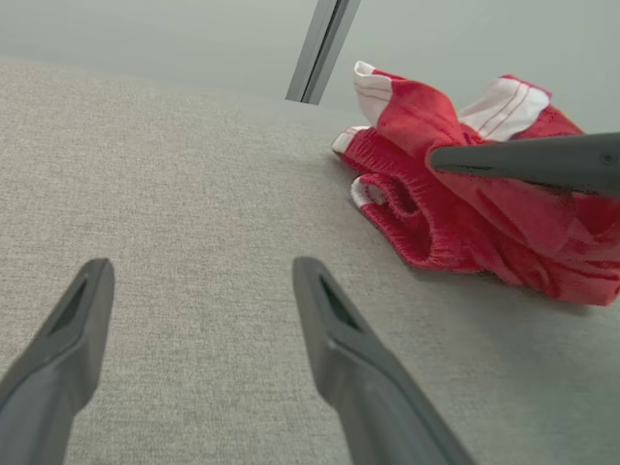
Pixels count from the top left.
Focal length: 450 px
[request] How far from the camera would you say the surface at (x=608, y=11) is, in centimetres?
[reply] 87.8 cm
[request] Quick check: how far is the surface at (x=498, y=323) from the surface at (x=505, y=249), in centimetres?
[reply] 4.2 cm
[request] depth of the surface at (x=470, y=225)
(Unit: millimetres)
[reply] 278 mm
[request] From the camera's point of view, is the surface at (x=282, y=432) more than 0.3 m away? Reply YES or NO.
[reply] NO
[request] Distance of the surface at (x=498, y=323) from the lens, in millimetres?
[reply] 277 mm
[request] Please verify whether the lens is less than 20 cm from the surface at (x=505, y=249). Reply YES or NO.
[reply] NO
